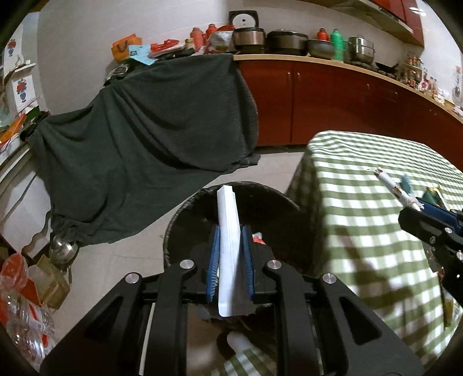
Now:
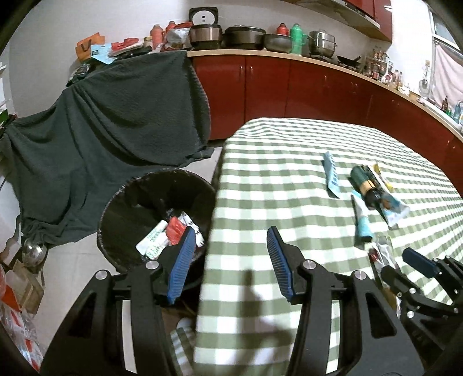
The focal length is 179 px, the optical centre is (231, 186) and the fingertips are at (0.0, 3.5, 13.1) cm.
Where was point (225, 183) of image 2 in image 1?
[330, 207]
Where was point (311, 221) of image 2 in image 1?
[405, 246]
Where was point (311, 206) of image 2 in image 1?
[402, 231]
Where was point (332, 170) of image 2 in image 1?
[412, 194]
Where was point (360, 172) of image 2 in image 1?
[431, 196]
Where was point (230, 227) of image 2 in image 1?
[347, 256]
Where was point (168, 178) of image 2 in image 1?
[243, 192]
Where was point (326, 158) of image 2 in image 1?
[405, 182]
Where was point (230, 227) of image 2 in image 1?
[346, 256]
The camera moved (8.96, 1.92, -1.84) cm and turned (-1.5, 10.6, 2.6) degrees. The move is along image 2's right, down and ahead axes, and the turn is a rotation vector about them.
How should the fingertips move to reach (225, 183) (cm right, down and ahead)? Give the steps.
Match in image 1: (330, 207)
Lens distortion: too large to triangulate
Depth ≈ 22.6 cm
Right of the camera = (x − centre x) × depth ÷ focal length = (225 − 231) × 22.6 ÷ 179 = -0.8 cm
Down from the camera = (y − centre y) × depth ÷ focal length = (183 − 186) × 22.6 ÷ 179 = -0.4 cm
Offset = (right, down, depth) − fingertips = (-0.8, -0.4, 22.6) − (0.0, 3.5, 13.1) = (-0.8, -3.9, 9.5) cm
Is that point where the fingertips would close? no
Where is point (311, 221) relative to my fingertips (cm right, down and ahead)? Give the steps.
Match in image 1: (405, 246)
Lens distortion: too large to triangulate
Depth ≈ 17.6 cm
Right of the camera ≈ 8.5 cm
Down from the camera ≈ 3.8 cm
Offset = (right, down, depth) − fingertips = (8.5, 3.8, 17.6) − (0.0, 3.5, 13.1) = (8.5, 0.3, 4.5) cm
Is that point where the fingertips would close? no
